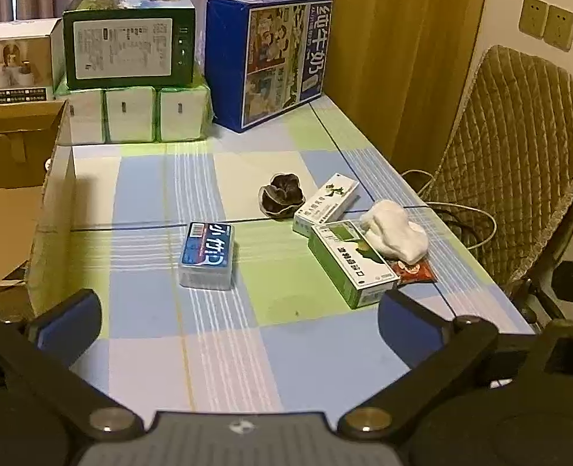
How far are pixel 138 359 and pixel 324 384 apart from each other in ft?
0.56

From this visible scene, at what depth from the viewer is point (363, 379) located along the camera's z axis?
0.40 m

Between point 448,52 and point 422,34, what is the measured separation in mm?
114

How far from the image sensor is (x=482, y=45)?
1.03 meters

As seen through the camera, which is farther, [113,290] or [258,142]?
[258,142]

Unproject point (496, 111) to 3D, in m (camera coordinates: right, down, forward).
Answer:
(0.520, -0.279, 0.957)

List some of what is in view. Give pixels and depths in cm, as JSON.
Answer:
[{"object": "white carton", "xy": [326, 197], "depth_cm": 58.6}, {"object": "green-and-white carton", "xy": [351, 262], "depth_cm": 48.2}, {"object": "blue tissue pack", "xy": [207, 254], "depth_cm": 46.3}, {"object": "quilted chair", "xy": [523, 156], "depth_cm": 89.6}, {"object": "red packet", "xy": [414, 270], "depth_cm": 50.8}, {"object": "blue milk box", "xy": [270, 56], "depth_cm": 72.2}]

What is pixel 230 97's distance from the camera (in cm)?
72.5

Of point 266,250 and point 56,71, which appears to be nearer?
point 266,250

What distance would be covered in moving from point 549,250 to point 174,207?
2.793ft

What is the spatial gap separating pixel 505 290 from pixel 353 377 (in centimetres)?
69.5

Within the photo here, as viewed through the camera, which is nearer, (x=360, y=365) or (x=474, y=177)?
(x=360, y=365)

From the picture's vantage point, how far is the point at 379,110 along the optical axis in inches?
42.57

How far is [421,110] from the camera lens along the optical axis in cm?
113.3

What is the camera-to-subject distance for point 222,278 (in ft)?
1.50

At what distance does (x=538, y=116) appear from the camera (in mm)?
844

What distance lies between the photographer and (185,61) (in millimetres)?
627

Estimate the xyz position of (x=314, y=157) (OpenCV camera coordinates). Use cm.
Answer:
(4.7, -12.5, 72.4)
